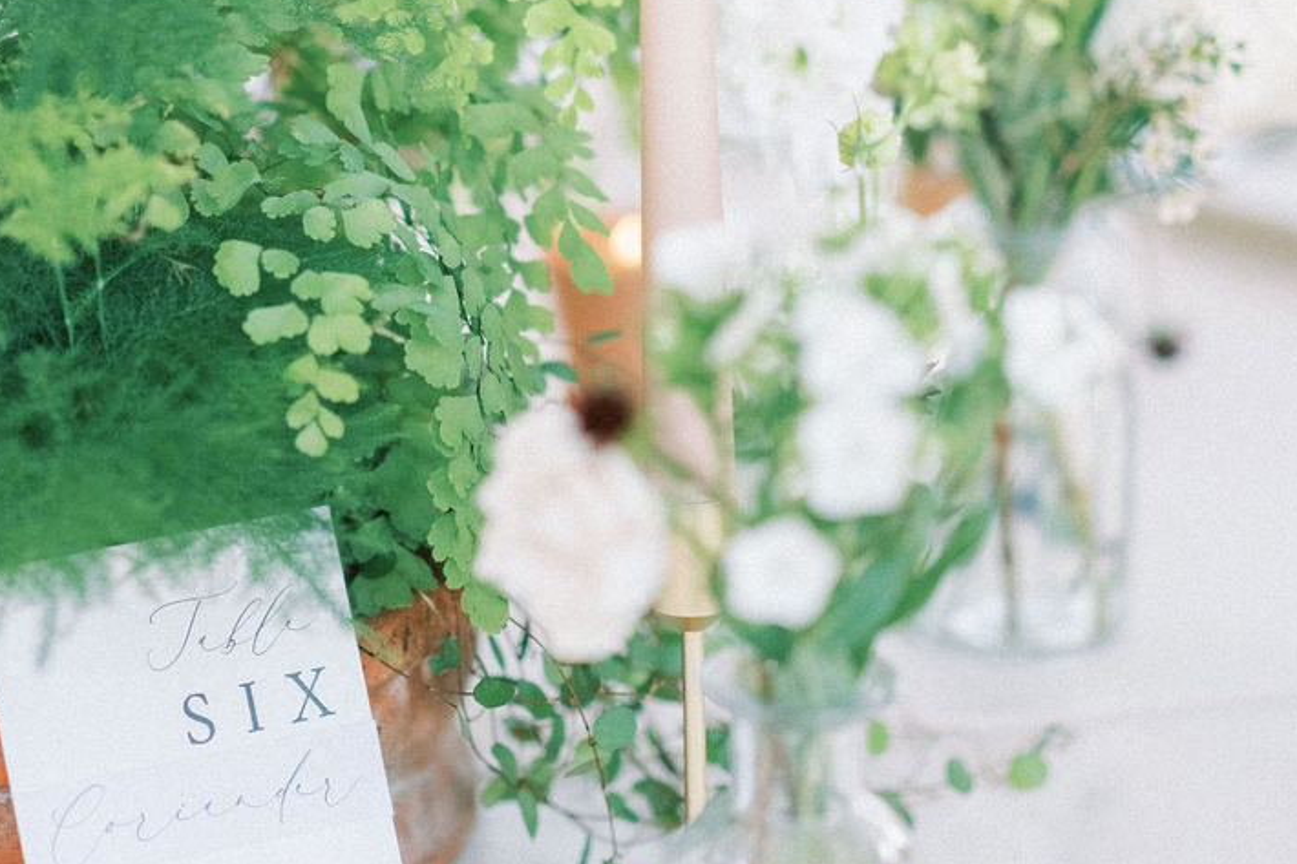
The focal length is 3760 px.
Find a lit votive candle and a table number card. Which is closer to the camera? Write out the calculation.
Lit votive candle: at (605, 311), depth ≈ 113.7 cm
Table number card: at (203, 822), depth ≈ 92.9 cm
Depths: 92.9 < 113.7
Closer: table number card
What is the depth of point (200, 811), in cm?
92.9
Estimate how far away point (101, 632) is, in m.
0.927
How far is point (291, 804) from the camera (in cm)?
93.5
